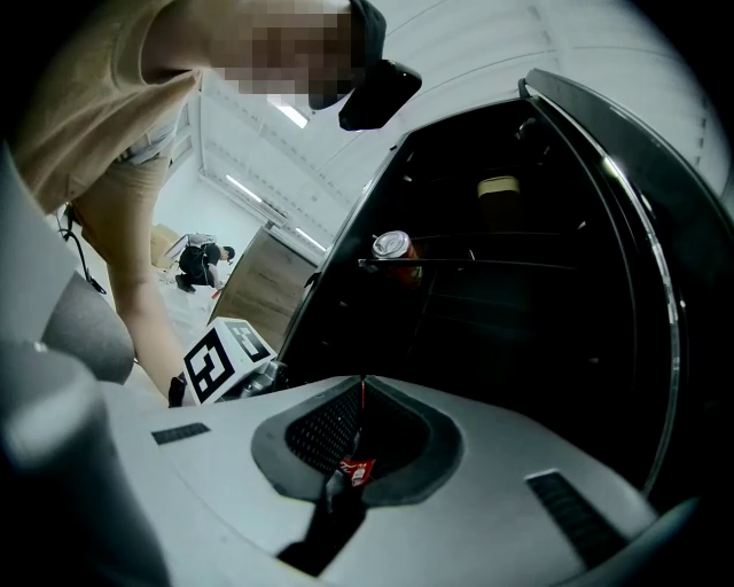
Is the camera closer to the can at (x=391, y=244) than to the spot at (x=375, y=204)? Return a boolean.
True
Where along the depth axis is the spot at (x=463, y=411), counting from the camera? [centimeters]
6.2
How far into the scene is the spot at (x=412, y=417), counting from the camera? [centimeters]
6.8
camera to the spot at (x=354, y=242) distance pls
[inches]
10.0
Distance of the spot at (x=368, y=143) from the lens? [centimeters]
238.5
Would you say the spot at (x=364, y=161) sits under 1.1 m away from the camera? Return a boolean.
False
